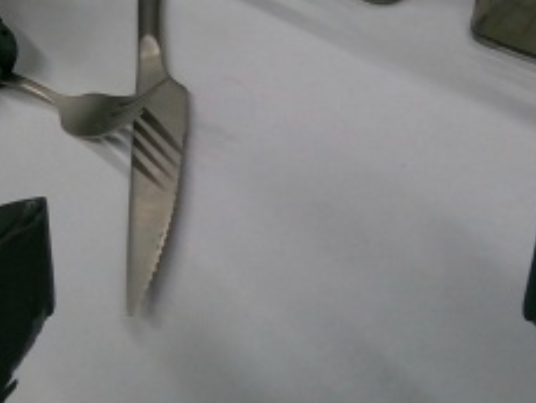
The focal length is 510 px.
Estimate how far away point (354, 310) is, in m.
0.139
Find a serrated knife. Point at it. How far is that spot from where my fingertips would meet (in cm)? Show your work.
Where the fingertips would meet: pixel (276, 207), depth ≈ 11.2 cm
Serrated knife: pixel (157, 127), depth ≈ 19.1 cm
Ahead = object depth − fingertip depth = 19.1 − 11.2 = 7.9 cm
Right of the fingertips ≈ -3.8 cm
Down from the fingertips ≈ -2.5 cm
Total distance = √(ahead² + right² + down²) = √(7.9² + (-3.8)² + (-2.5)²) = 9.1 cm
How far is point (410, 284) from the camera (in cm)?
14.1
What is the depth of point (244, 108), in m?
0.195
